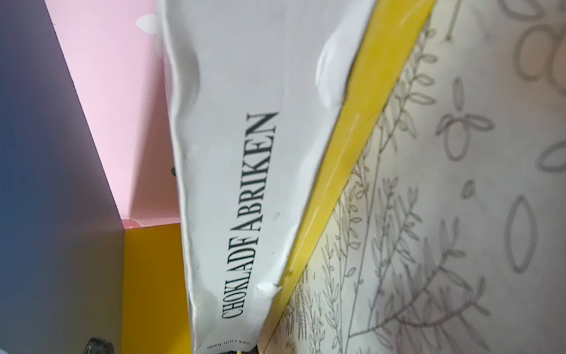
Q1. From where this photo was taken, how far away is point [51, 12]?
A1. ~37 centimetres

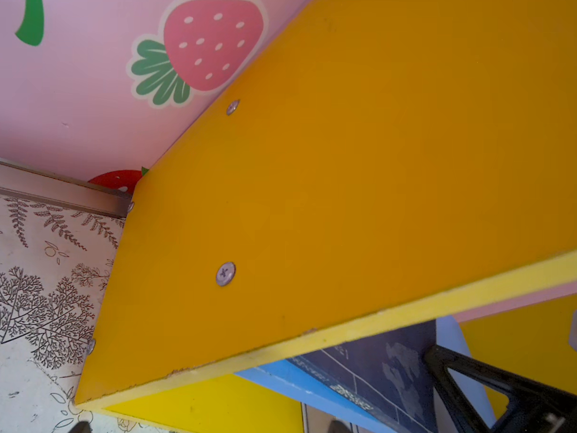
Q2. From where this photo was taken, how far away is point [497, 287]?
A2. ~9 centimetres

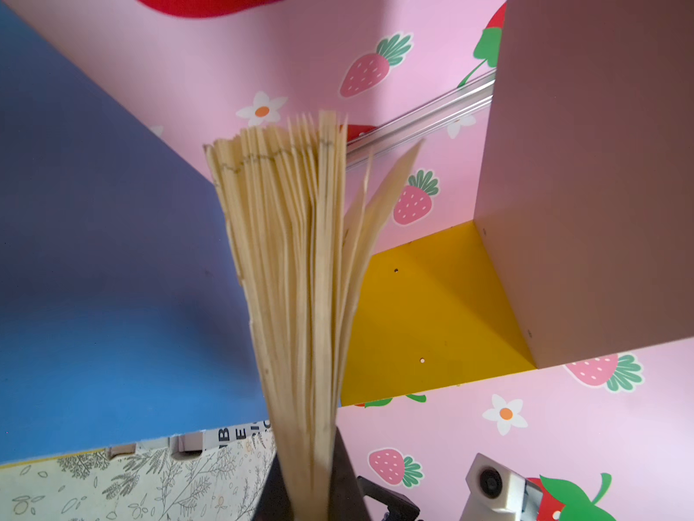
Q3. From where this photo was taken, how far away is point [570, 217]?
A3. ~21 centimetres

